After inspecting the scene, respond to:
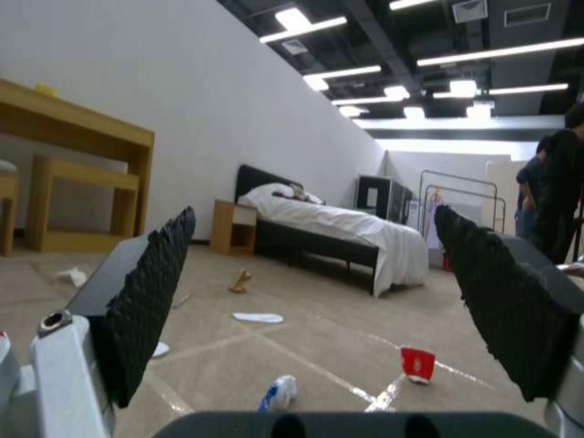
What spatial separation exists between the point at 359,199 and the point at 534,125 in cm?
478.7

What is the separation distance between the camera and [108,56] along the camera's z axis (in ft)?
8.39

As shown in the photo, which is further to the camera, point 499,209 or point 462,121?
point 462,121

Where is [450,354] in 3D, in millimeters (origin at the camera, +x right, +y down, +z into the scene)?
(850, 558, 1599)

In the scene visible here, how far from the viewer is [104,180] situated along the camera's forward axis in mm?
2224

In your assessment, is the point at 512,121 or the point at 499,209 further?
the point at 512,121

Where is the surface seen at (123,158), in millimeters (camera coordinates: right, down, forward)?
(-1508, -394, 2621)

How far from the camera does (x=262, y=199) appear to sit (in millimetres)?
3556

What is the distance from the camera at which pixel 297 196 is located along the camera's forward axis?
397.3 cm

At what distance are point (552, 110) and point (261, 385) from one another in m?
9.38

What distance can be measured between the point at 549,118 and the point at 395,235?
7.03 metres

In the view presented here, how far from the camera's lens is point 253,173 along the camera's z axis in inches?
156.71

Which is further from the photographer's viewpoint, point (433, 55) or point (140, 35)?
point (433, 55)

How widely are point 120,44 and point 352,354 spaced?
8.995 ft

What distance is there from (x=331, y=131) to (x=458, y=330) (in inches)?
158.40

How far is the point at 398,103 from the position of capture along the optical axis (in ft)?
27.98

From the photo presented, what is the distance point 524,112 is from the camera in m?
7.63

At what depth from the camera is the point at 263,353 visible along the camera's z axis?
3.941 feet

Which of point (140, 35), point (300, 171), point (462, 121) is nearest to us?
point (140, 35)

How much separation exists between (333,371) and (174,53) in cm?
289.2

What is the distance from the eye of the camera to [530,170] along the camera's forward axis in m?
3.38

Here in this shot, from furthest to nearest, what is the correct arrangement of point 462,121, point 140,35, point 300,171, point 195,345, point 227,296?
point 462,121 → point 300,171 → point 140,35 → point 227,296 → point 195,345

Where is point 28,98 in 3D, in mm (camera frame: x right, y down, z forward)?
(-1668, -561, 1866)
